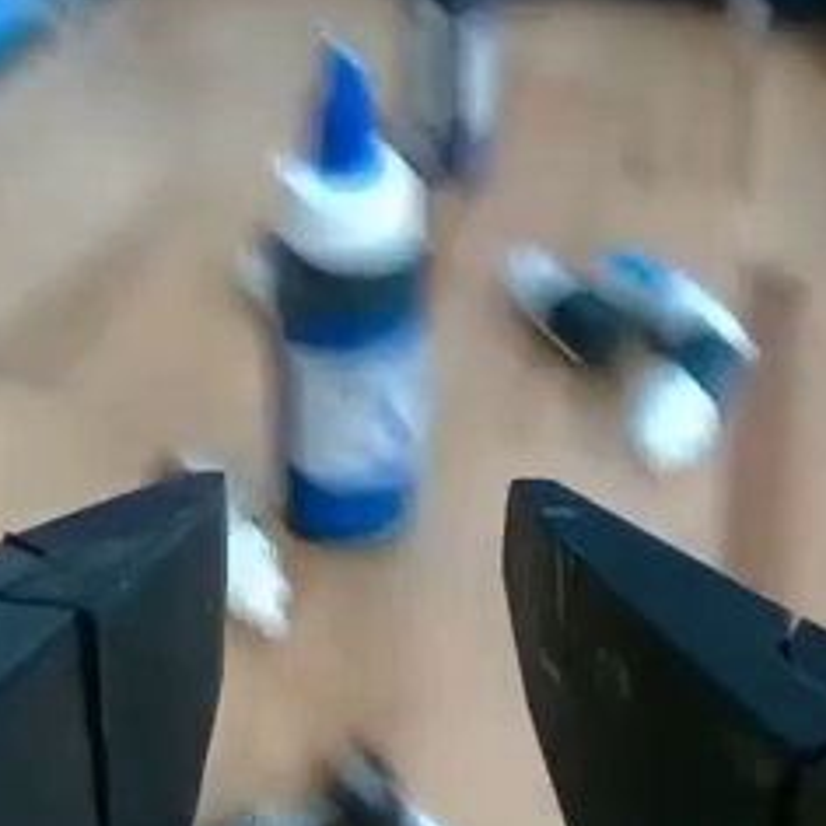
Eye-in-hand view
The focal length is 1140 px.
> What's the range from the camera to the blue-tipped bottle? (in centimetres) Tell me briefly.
It's 23.6 cm away.
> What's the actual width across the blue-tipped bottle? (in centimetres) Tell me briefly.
About 3.0 cm, judging by the image.
